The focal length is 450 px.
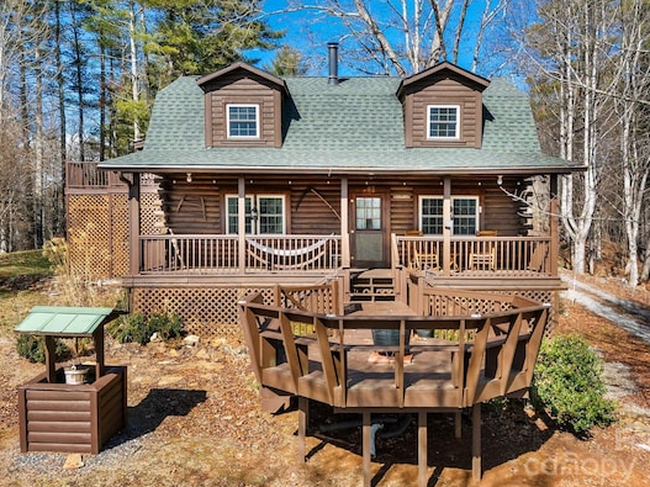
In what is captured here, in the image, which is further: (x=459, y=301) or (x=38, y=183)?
(x=38, y=183)

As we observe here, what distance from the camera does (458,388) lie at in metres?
4.20

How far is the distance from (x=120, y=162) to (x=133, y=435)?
6.80 m

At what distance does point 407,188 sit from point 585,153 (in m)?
8.36

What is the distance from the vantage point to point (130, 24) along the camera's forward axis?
22000mm

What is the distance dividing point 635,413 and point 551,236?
13.5 feet

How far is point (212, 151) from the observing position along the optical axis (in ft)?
38.7

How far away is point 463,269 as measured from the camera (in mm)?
11301

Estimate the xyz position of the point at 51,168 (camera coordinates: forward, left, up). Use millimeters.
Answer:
(26584, 15764, 4359)

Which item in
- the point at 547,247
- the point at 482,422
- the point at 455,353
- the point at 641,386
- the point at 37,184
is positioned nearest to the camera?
the point at 455,353

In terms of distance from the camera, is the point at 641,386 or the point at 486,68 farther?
the point at 486,68

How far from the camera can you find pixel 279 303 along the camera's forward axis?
636 cm

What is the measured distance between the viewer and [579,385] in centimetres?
601

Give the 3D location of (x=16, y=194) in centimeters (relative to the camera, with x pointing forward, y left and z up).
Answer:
(2161, 1437, 232)

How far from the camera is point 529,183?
42.3 ft

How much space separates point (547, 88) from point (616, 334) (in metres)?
13.5

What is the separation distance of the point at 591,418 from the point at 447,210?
5.70 metres

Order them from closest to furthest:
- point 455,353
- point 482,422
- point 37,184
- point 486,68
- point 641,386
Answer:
point 455,353 → point 482,422 → point 641,386 → point 486,68 → point 37,184

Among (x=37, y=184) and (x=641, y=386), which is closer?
(x=641, y=386)

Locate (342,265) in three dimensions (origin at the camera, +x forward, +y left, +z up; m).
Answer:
(10.49, -0.42, -0.52)

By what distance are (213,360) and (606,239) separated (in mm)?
27685

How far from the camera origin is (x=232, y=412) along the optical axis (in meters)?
6.46

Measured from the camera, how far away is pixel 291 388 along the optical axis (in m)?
4.72
